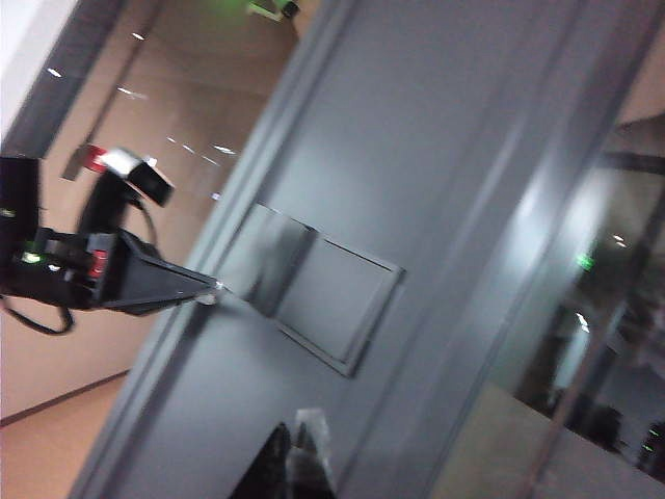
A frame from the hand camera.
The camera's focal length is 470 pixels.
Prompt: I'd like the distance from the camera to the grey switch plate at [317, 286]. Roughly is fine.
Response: about 39 cm

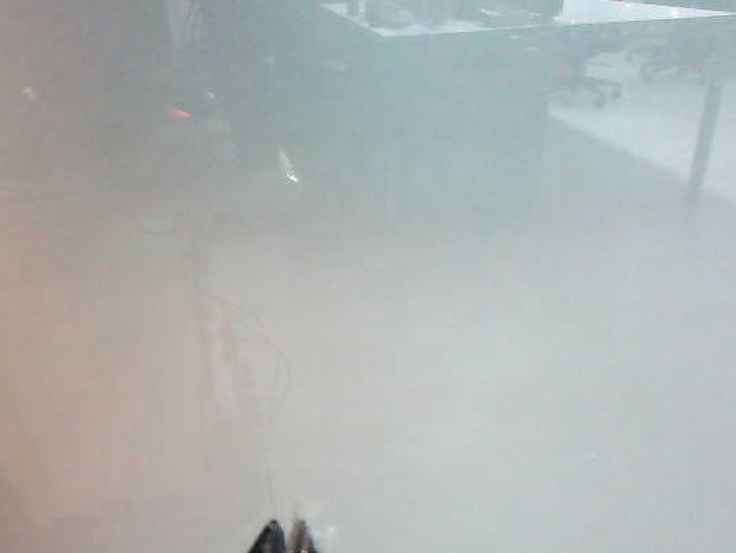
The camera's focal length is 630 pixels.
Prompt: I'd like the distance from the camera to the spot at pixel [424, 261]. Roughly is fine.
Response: about 24 cm

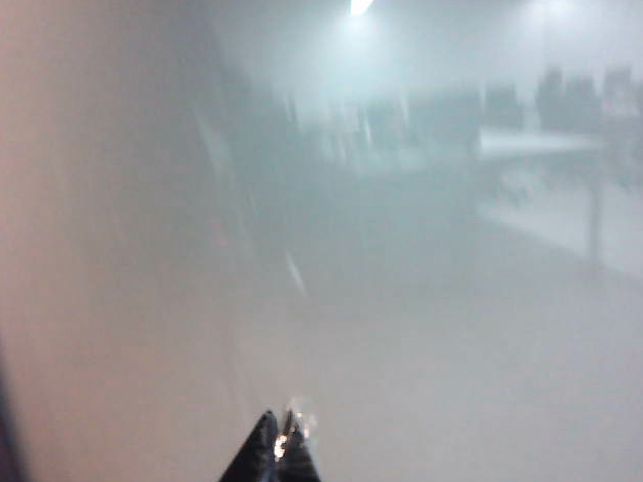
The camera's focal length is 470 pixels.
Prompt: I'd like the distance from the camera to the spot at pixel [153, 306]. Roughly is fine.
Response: about 37 cm

